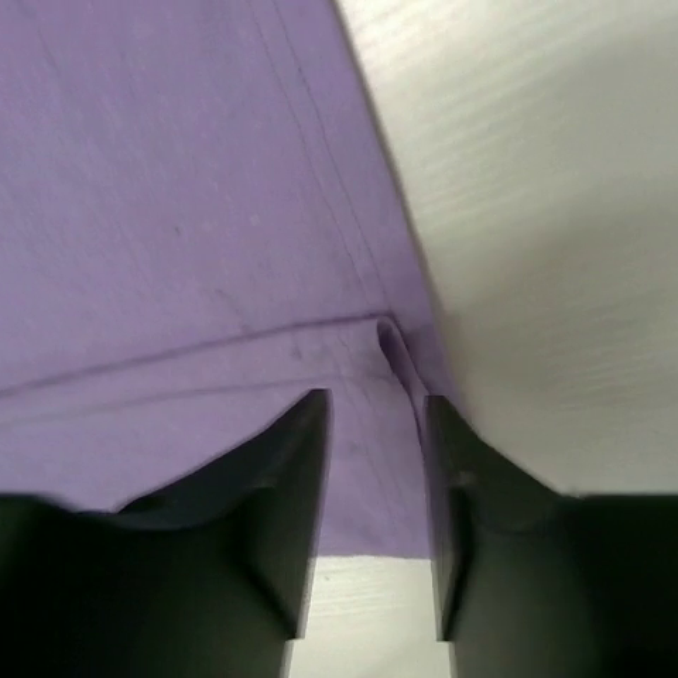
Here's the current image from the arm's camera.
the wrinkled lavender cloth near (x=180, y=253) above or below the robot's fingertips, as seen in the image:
above
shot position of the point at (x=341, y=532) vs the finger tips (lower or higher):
lower
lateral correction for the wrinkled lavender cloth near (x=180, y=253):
6.5 cm to the left
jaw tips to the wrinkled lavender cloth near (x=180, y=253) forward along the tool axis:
5.5 cm
